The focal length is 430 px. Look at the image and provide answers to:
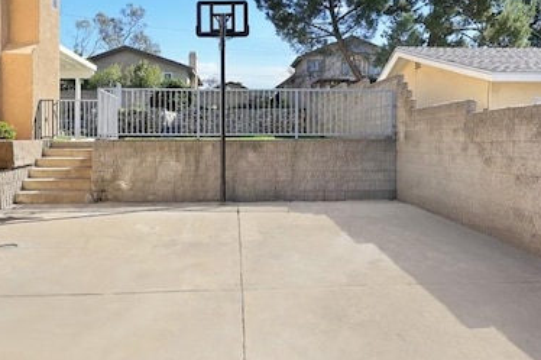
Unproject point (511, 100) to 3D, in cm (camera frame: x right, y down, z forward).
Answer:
(515, -176, 985)

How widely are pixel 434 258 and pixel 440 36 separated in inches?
689

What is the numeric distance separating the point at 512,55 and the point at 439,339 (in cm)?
1040

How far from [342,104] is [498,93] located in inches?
129

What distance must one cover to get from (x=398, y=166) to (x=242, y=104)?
384cm

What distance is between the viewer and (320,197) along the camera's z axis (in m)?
10.2

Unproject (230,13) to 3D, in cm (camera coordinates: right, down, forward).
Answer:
(-93, -387, 973)

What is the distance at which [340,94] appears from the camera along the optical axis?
413 inches

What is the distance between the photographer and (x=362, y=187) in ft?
33.8

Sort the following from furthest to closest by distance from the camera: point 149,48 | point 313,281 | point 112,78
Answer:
point 149,48, point 112,78, point 313,281

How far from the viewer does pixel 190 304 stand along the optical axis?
412cm

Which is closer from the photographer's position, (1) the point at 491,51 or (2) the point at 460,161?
(2) the point at 460,161

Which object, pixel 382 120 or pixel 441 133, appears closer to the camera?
pixel 441 133

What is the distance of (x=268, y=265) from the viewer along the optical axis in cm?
533

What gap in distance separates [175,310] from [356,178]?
700 cm

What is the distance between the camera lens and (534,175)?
596 cm

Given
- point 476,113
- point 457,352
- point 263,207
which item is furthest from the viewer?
point 263,207

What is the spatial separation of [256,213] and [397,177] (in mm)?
3660

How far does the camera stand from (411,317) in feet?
13.0

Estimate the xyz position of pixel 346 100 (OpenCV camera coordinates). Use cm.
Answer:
(179, -194, 1055)

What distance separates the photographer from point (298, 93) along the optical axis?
10.1 meters

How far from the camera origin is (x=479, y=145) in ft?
23.5

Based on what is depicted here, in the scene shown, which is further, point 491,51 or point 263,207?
point 491,51
